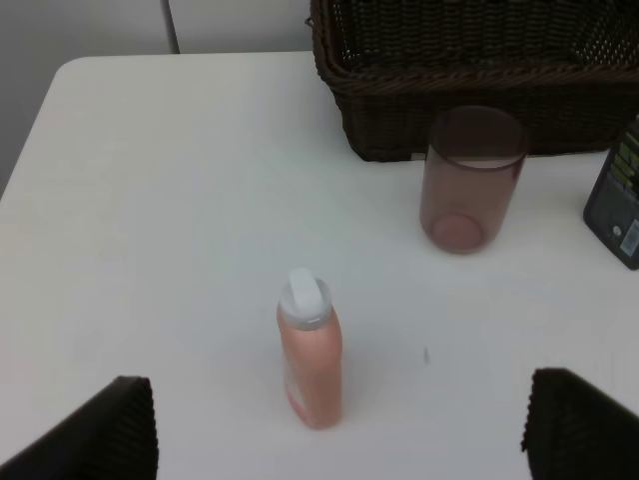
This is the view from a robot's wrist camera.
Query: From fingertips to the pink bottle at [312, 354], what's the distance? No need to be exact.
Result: Approximately 20cm.
